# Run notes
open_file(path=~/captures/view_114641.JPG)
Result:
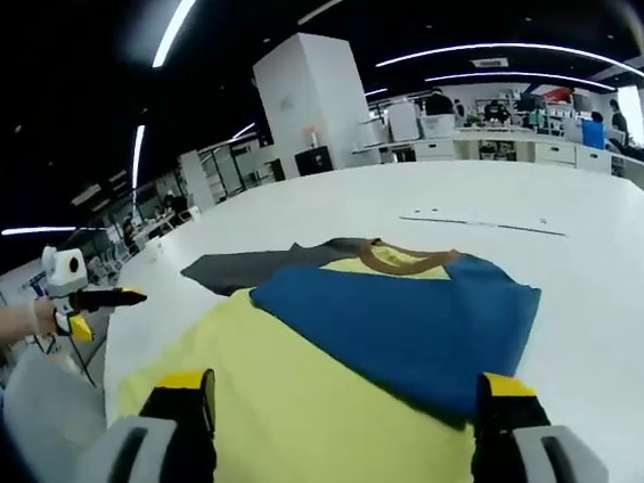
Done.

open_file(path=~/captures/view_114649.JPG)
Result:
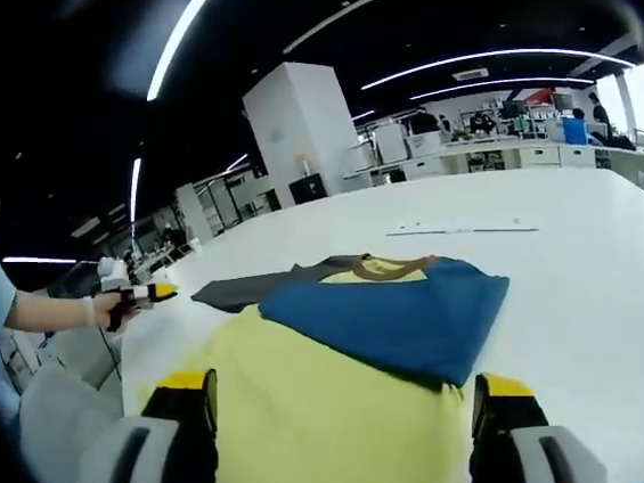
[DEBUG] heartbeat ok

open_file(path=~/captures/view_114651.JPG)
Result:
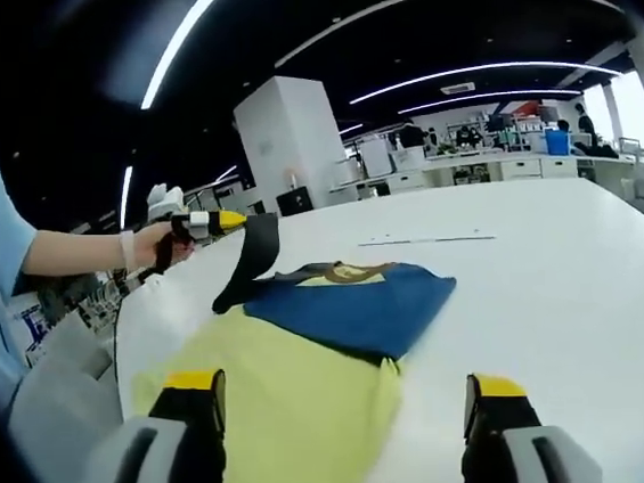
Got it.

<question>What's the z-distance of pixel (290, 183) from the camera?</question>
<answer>Estimated at 2980 millimetres.</answer>
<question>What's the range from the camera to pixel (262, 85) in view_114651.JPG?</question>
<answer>Around 2653 millimetres.</answer>
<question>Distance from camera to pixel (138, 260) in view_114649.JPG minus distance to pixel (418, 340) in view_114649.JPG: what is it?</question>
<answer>The gap is 4296 millimetres.</answer>
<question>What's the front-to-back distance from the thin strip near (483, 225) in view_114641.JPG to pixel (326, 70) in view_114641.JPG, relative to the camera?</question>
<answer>Depth difference is 2086 millimetres.</answer>
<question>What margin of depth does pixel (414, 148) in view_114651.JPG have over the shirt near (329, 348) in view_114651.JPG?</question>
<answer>Pixel (414, 148) in view_114651.JPG sits 1914 millimetres further back.</answer>
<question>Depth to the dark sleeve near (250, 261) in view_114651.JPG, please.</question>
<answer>Estimated at 402 millimetres.</answer>
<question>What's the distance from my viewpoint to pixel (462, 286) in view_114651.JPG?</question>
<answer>Its depth is about 257 millimetres.</answer>
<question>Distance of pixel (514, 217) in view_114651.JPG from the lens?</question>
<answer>I'd say 389 millimetres.</answer>
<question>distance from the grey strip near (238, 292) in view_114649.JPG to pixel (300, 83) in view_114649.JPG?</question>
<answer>Looks like 2925 millimetres.</answer>
